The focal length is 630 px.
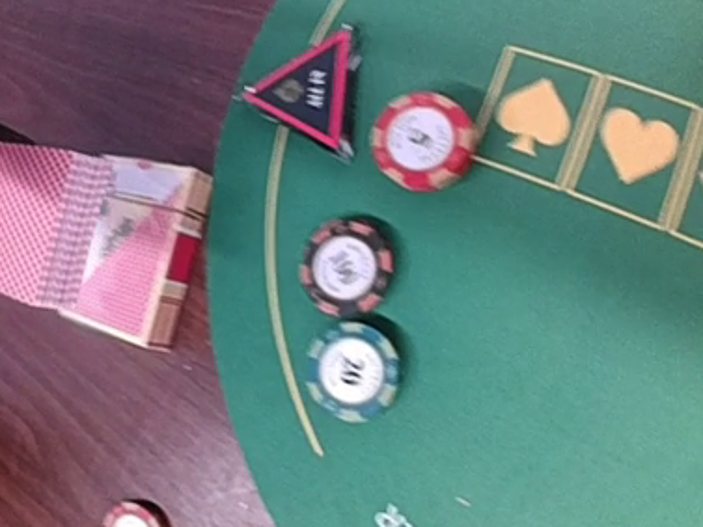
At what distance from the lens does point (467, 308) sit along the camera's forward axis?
0.254 metres

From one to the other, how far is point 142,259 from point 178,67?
0.119m

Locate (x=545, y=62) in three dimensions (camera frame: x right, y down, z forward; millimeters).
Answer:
(86, -87, 259)

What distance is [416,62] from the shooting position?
0.282 m

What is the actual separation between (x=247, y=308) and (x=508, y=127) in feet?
0.471

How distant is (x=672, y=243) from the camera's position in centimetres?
22.8

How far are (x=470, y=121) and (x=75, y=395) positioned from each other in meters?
0.253

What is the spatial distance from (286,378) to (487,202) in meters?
0.116

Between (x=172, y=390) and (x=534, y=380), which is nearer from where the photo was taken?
(x=534, y=380)

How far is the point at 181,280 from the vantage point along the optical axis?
0.303 metres

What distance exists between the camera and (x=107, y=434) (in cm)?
31.2

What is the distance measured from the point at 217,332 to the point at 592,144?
189 millimetres

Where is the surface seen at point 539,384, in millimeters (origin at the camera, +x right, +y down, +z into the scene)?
(74, 47, 238)

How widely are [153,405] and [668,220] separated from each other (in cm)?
25.3

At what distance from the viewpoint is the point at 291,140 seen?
0.982 ft

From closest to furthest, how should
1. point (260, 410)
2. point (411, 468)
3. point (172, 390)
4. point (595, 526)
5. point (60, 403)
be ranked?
1. point (595, 526)
2. point (411, 468)
3. point (260, 410)
4. point (172, 390)
5. point (60, 403)

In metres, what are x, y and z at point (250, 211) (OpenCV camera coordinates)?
(-0.048, -0.025, 0.301)

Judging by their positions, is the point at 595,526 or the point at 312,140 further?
the point at 312,140

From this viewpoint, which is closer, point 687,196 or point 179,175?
point 687,196

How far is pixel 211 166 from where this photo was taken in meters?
0.317

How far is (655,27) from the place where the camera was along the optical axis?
0.242 metres

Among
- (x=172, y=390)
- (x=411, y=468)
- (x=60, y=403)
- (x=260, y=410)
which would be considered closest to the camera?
(x=411, y=468)

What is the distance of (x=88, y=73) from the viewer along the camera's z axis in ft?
1.211
